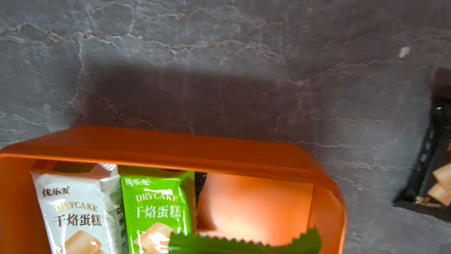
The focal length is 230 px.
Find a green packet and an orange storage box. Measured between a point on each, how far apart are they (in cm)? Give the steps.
Green packet: at (159, 192), depth ≈ 14.8 cm
Orange storage box: at (307, 208), depth ≈ 17.9 cm
Gap across the image ≈ 10.3 cm
Depth gap = 17.9 - 14.8 = 3.1 cm
Straight-line distance = sqrt(gap across the image^2 + depth gap^2) = sqrt(10.3^2 + 3.1^2) = 10.8 cm
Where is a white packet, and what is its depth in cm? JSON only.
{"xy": [80, 199], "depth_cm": 14.5}
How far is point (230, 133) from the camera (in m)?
0.168
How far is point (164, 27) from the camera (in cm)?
15.2
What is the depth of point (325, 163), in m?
0.172
